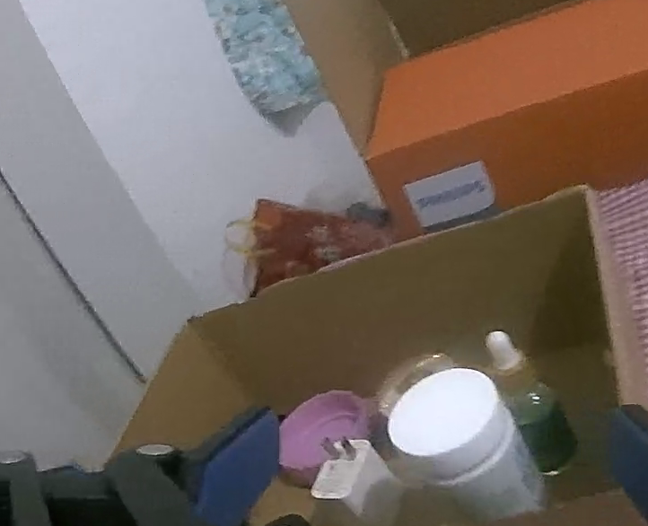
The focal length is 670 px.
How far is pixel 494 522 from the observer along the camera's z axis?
21.1cm

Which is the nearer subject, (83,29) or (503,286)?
(503,286)

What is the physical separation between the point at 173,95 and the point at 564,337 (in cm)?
102.3

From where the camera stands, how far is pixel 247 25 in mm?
1429

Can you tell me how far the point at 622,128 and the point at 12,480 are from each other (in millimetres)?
673

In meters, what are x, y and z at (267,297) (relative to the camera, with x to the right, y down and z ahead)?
(-0.038, 0.023, 0.450)

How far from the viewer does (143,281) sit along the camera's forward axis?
1.195 m

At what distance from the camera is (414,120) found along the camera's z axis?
0.747 meters

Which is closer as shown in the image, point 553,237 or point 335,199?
point 553,237

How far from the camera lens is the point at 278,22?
1.417 metres

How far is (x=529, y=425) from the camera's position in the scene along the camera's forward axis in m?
0.316

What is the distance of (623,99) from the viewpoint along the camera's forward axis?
24.28 inches

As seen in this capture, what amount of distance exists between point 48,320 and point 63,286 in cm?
7.5

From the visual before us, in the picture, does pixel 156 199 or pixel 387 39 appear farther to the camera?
pixel 156 199

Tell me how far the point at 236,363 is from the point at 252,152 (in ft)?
3.257

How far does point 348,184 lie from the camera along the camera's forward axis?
62.35 inches

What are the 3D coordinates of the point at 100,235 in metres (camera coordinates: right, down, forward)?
(-0.403, -0.048, 1.163)

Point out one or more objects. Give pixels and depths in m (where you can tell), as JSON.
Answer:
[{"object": "box", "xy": [379, 291], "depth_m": 0.423}, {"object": "dropper bottle", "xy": [524, 390]}, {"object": "white-lidded jar", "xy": [461, 443], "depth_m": 0.259}]
